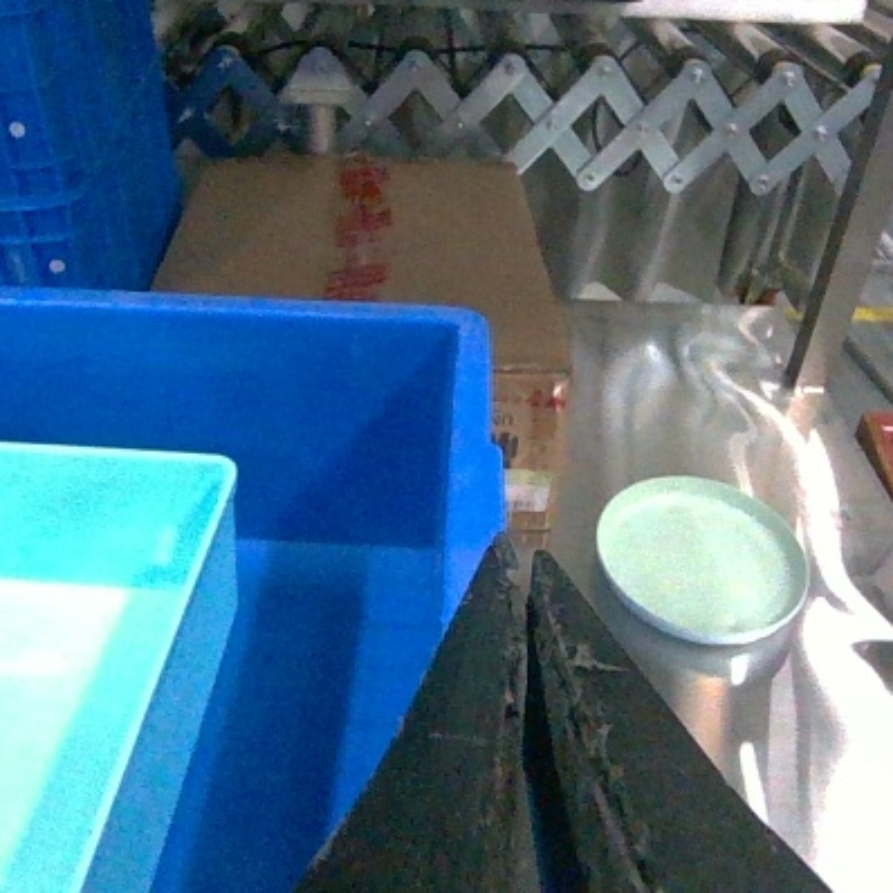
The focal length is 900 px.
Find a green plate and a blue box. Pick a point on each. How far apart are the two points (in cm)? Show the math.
Green plate: pixel (698, 557), depth: about 80.6 cm
Blue box: pixel (330, 577), depth: about 54.9 cm
Offset in the image plane: about 30.7 cm
Depth offset = 80.6 - 54.9 = 25.7 cm
Total distance = sqrt(offset in the image plane^2 + depth offset^2) = sqrt(30.7^2 + 25.7^2) = 40.0 cm
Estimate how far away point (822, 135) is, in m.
1.07
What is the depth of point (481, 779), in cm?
6.6
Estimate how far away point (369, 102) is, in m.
1.07
